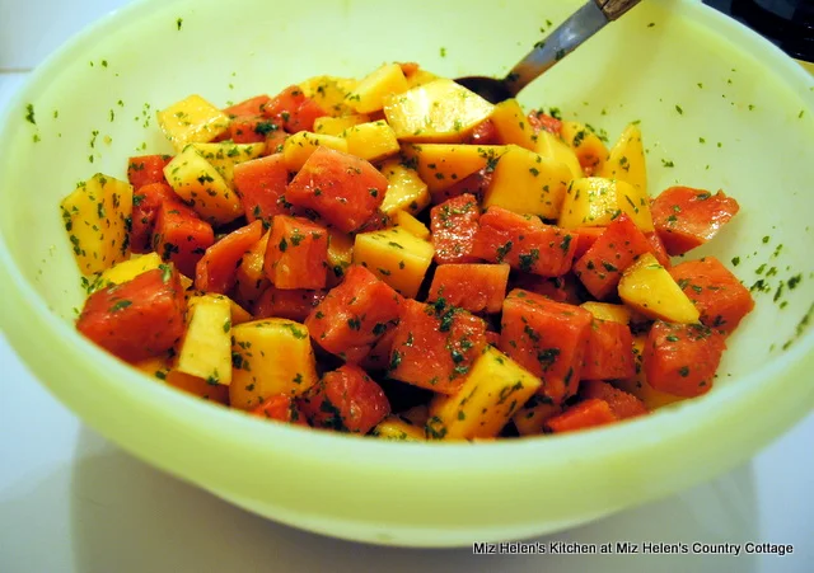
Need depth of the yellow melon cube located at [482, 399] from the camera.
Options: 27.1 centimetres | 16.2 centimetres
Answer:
27.1 centimetres
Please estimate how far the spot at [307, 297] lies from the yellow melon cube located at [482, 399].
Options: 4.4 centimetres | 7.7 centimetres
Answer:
7.7 centimetres
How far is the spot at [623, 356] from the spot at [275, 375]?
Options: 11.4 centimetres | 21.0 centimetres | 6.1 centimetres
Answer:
11.4 centimetres
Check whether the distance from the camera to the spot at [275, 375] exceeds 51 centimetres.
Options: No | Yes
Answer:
No
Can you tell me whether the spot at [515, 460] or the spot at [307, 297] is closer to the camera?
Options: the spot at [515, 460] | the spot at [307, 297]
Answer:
the spot at [515, 460]
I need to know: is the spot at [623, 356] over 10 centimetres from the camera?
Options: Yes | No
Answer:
Yes
